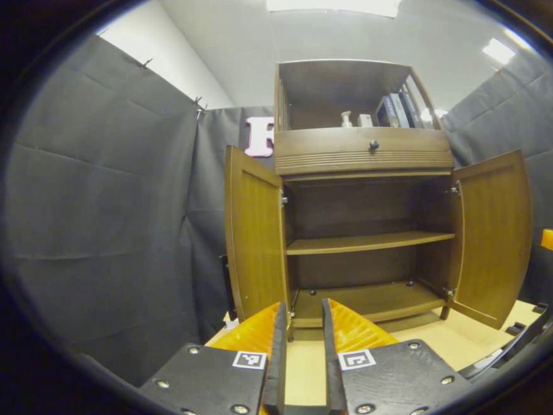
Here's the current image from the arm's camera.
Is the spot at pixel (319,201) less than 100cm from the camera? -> Yes.
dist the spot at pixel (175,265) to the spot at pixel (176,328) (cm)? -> About 40.1cm.
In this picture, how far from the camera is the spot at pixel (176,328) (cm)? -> About 77.6cm.
